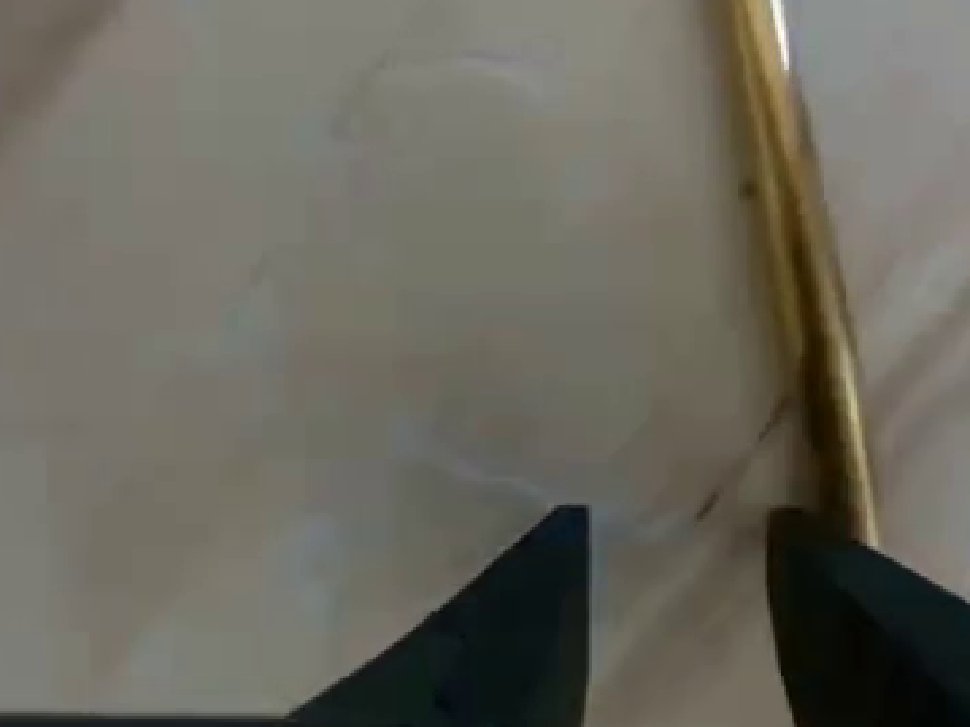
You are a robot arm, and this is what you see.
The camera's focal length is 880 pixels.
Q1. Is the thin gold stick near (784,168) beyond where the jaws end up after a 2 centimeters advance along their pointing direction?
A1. no

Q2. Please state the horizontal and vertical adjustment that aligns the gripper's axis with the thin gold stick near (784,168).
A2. 1.5 centimeters to the right, 4.5 centimeters up

